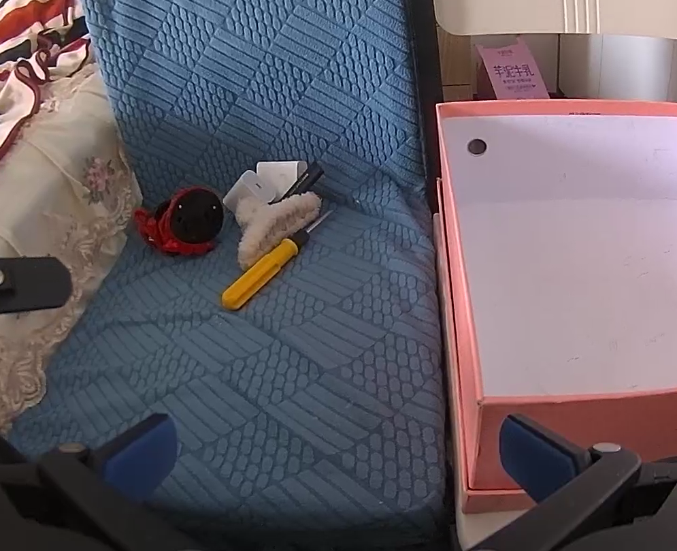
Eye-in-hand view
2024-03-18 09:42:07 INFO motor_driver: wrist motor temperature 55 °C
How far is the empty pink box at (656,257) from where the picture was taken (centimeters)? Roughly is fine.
41 centimeters.

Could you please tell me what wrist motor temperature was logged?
The logged wrist motor temperature was 55 °C.

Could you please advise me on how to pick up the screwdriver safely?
Grasp it by its yellow handle and keep the pointed metal tip facing away from people.

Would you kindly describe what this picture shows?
A gripper's view shows a blue textured cover with a yellow-handled screwdriver, a red and black object and a few other small items on it, beside an open pink box with a pale interior.

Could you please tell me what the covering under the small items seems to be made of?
It seems to be made of a textured, quilted-looking fabric.

